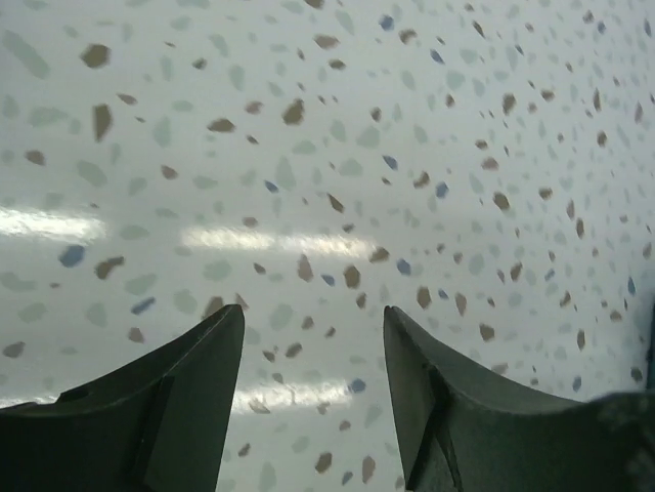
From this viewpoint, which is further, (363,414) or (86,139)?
(363,414)

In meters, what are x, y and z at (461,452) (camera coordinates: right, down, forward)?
(0.020, 0.033, 0.064)

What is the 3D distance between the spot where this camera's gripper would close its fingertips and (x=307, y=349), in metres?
0.167

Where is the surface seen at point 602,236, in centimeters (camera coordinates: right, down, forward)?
(30.0, -1.5, 44.1)

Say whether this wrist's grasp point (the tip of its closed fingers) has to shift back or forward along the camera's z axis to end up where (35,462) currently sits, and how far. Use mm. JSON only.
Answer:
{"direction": "back", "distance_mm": 100}

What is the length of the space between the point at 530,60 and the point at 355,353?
1.159 ft

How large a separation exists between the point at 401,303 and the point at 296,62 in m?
0.216

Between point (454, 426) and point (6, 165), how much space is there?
29.5cm

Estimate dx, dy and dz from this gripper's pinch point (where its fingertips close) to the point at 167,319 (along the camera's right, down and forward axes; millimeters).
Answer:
(-106, 23, 123)

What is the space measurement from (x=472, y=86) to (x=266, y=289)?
10.91 inches

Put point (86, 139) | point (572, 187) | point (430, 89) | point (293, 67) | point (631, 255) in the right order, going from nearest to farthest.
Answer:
point (86, 139), point (293, 67), point (430, 89), point (572, 187), point (631, 255)

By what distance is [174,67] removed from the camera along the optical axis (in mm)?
284

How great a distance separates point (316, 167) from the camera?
0.319 meters

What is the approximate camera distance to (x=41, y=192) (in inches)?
9.80

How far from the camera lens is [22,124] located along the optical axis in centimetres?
24.8

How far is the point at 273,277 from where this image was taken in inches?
11.84

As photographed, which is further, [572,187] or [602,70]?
[602,70]

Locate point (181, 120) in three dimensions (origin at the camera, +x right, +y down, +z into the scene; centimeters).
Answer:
(-10.9, -9.2, 28.3)

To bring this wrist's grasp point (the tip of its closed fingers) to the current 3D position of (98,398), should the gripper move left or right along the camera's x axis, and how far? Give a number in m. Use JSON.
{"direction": "left", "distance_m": 0.033}

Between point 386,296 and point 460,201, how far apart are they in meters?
0.117

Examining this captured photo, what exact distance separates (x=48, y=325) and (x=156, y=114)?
0.155m

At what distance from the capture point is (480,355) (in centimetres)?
36.8

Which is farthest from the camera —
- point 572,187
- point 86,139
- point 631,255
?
point 631,255

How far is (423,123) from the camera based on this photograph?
36.1cm

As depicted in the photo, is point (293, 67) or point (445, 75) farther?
point (445, 75)

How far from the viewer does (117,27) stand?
0.272m

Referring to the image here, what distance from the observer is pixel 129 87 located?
0.272 metres
